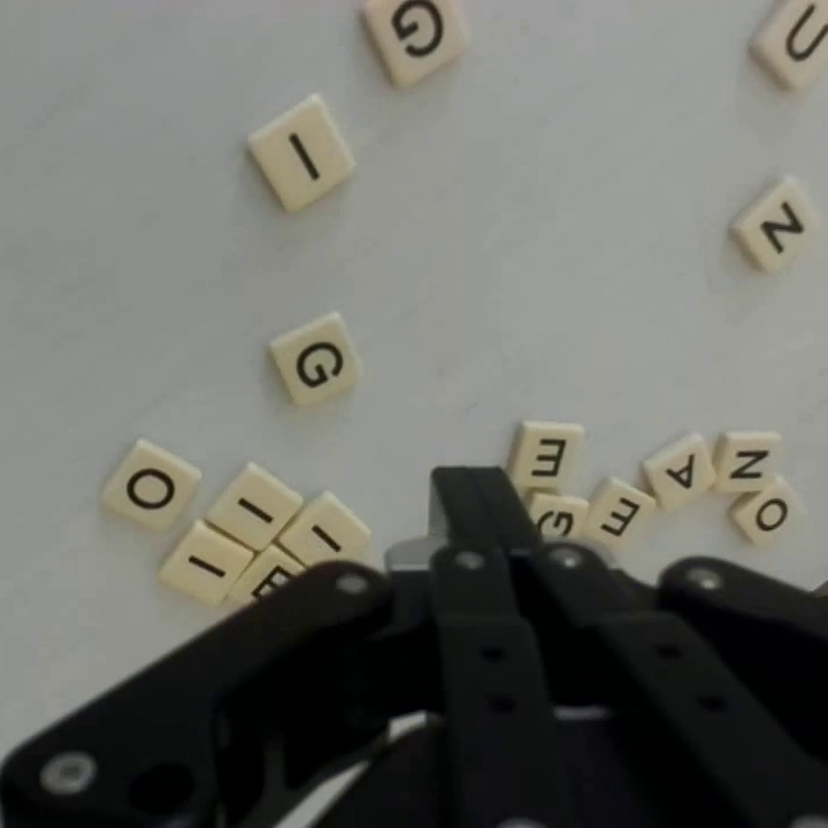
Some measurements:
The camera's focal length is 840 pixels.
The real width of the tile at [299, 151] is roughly 2 centimetres.
